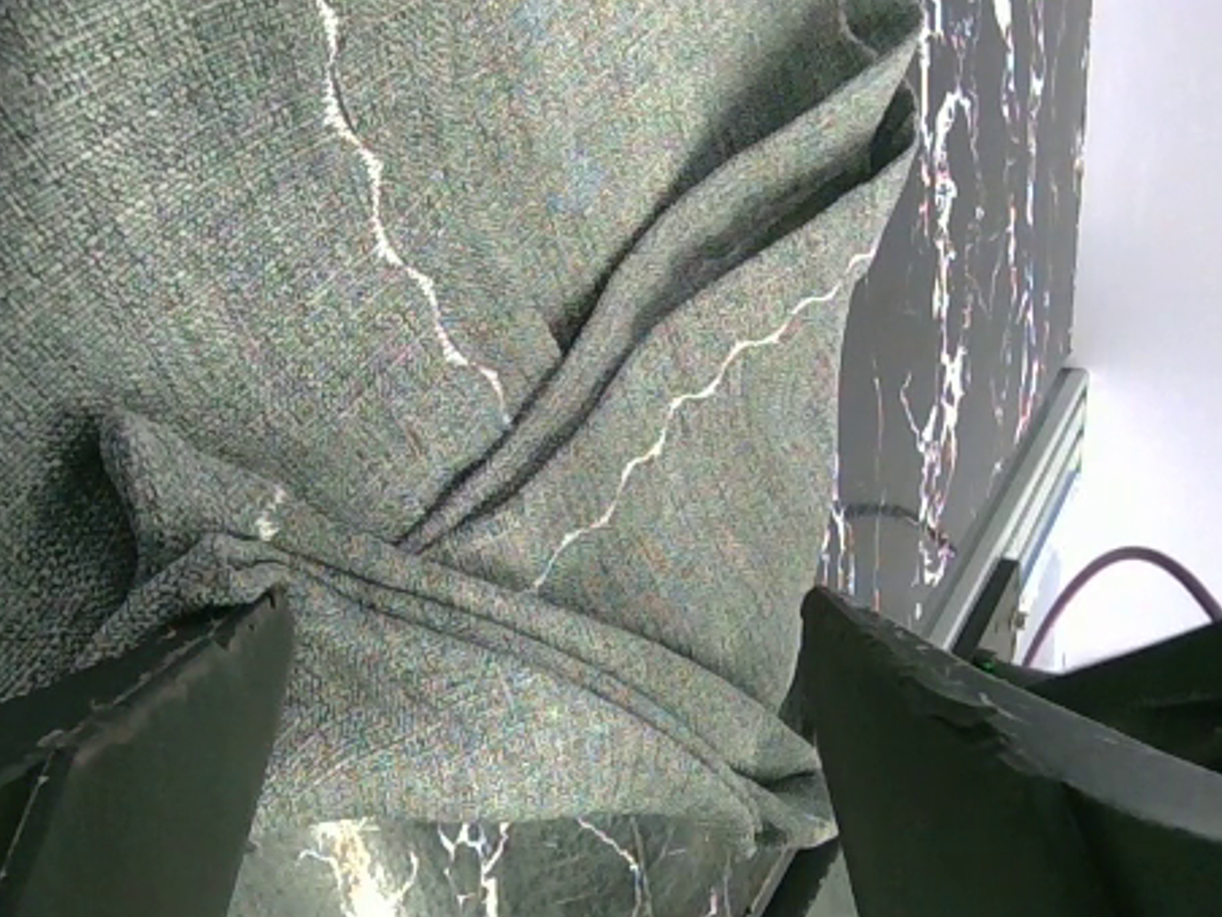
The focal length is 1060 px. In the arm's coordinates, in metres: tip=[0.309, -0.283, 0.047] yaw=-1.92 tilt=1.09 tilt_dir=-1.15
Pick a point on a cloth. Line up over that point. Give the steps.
Cloth: pixel (433, 171)
Where the gripper would land: (366, 566)
Offset right in the picture ≈ 0.026 m
Offset up in the picture ≈ 0.063 m
Picture right, in the arm's axes = (cos(yaw), sin(yaw)) = (cos(-1.92), sin(-1.92)) = (-0.342, -0.940)
Picture up, in the arm's axes = (-sin(yaw), cos(yaw)) = (0.940, -0.342)
Move = offset right × picture right + offset up × picture up = 0.026 × (-0.342, -0.940) + 0.063 × (0.940, -0.342) = (0.050, -0.046) m
Target = tip + move = (0.309, -0.283) + (0.050, -0.046) = (0.359, -0.329) m
Length of the move = √(0.050² + (-0.046)²) = 0.068 m
Lined up to begin with (within 0.02 m)? 0.068 ≥ 0.02, so no
